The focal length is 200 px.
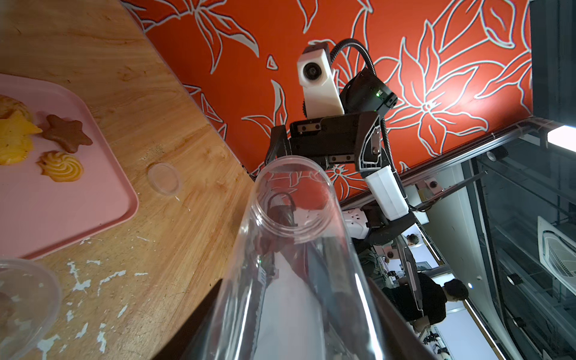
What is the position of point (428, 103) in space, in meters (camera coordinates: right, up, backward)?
(0.455, 0.221, -0.668)

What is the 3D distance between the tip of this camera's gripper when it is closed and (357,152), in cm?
17.9

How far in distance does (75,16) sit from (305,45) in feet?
1.706

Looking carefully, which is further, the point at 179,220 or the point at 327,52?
the point at 179,220

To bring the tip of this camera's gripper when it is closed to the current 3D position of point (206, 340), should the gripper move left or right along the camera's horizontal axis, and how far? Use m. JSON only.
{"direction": "left", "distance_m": 0.027}

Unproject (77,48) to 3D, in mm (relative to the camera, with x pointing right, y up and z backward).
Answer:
(-392, 214, -367)

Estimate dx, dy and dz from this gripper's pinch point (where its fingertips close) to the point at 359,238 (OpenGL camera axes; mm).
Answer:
(185, -113, -448)

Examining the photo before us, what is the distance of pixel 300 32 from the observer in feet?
1.962

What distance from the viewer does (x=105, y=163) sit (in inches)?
12.84

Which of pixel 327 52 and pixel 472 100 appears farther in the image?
pixel 472 100

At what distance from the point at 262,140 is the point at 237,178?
0.183 meters

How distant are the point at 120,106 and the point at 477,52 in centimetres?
93.3

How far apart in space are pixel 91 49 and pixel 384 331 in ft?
1.965

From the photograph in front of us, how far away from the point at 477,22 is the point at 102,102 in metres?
0.928

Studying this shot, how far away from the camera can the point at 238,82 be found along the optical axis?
2.210 feet

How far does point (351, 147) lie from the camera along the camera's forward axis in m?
0.288

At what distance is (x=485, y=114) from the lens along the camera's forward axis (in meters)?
0.674

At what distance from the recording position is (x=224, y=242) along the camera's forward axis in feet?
1.596

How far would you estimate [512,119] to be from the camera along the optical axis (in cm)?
67.6

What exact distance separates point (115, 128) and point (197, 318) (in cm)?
43.4

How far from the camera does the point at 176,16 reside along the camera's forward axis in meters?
0.597

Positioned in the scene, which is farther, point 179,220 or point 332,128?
point 179,220

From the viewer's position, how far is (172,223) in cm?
38.7

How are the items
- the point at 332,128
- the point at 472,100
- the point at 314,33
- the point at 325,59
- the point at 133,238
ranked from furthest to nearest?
1. the point at 472,100
2. the point at 314,33
3. the point at 133,238
4. the point at 332,128
5. the point at 325,59

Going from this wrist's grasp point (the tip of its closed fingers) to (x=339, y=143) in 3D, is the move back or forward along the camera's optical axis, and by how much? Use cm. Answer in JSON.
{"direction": "forward", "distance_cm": 19.9}

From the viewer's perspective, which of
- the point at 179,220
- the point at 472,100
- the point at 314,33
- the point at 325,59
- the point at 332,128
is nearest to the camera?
the point at 325,59

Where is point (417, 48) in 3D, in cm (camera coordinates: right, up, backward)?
(37.4, 35.0, -59.8)
